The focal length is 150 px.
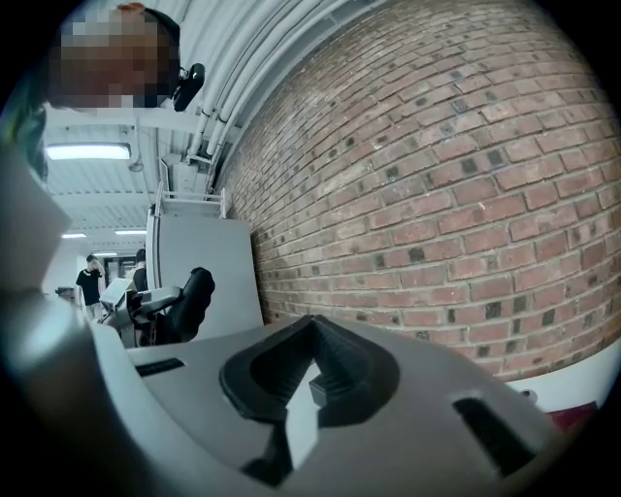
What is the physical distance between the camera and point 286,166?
0.695m

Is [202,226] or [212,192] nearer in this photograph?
[202,226]

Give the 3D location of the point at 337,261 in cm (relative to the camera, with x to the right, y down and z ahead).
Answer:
(9.2, 5.5, 51.4)

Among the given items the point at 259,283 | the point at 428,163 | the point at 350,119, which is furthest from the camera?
the point at 259,283

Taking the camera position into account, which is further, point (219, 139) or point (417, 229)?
point (219, 139)

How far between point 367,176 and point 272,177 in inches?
22.86

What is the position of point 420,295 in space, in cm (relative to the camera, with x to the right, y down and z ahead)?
(29.3, 13.2, 32.8)

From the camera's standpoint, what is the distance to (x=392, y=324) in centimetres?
37.8

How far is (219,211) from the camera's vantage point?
1.378 metres

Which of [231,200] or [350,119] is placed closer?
[350,119]

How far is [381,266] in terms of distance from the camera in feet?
1.327

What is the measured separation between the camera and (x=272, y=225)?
2.637 feet

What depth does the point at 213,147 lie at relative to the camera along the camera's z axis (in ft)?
3.899

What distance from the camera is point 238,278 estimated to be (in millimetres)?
756

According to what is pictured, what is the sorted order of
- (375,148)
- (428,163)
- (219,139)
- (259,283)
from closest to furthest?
(428,163), (375,148), (259,283), (219,139)

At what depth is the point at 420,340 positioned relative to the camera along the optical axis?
0.316 meters

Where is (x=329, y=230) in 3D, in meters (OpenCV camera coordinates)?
(0.067, -0.057, 0.531)

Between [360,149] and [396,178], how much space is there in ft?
0.541

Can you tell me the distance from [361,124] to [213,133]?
1437 mm

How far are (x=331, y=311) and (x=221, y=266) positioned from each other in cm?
59.6

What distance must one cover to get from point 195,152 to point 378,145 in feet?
6.323

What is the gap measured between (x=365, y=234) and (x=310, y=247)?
238 millimetres

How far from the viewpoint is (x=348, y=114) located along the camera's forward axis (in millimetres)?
432
